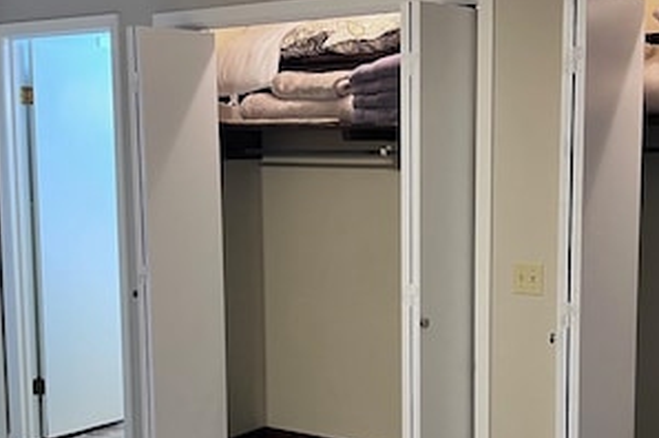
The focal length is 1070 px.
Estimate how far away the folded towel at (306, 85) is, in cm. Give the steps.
Edge pixels: (271, 84), (347, 84)
Real size ~ 33.1 cm
Size in the image = 347 - 271 = 76 px
Distance from the camera = focal length * real size / size in the image = 1070 * 33.1 / 76 = 466.0 cm
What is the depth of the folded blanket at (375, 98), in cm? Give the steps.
Edge pixels: (352, 99), (400, 99)
Real size ~ 19.7 cm
Size in the image = 400 - 352 = 48 px
Distance from the camera = focal length * real size / size in the image = 1070 * 19.7 / 48 = 439.1 cm
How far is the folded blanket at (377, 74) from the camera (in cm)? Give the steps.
Edge pixels: (348, 79), (399, 79)
Real size ~ 20.9 cm
Size in the image = 399 - 348 = 51 px
Distance from the camera = focal length * real size / size in the image = 1070 * 20.9 / 51 = 438.5 cm
